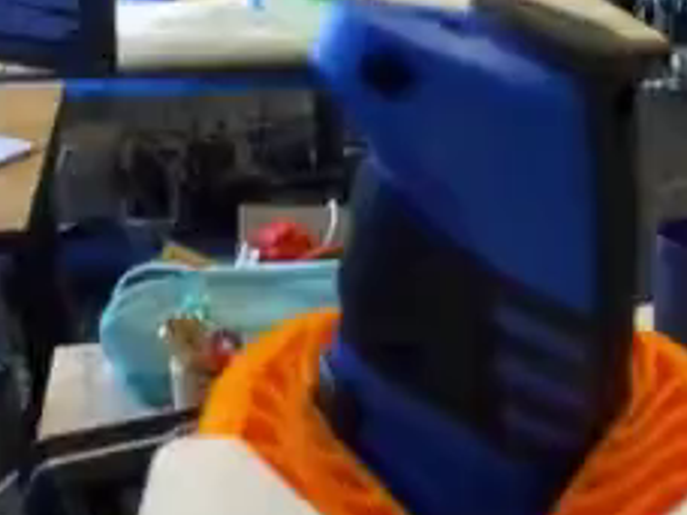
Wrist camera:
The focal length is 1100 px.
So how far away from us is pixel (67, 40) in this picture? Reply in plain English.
The range from the camera to pixel (67, 40) is 4.8 feet.
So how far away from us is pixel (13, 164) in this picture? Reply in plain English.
The range from the camera to pixel (13, 164) is 5.3 feet.
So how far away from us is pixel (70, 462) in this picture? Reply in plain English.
The range from the camera to pixel (70, 462) is 0.9 feet.
